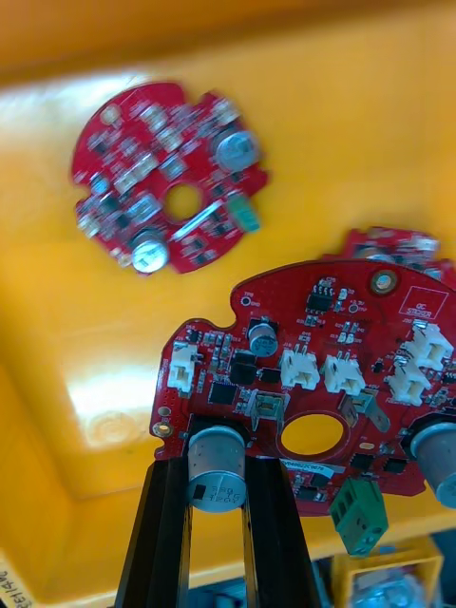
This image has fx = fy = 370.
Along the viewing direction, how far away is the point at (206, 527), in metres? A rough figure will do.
0.24
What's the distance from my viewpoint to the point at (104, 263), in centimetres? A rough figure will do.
20
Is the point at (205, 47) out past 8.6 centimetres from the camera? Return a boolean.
True
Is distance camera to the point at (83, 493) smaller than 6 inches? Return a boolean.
False
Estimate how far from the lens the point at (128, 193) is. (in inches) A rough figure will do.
7
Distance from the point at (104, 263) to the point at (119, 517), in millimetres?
180
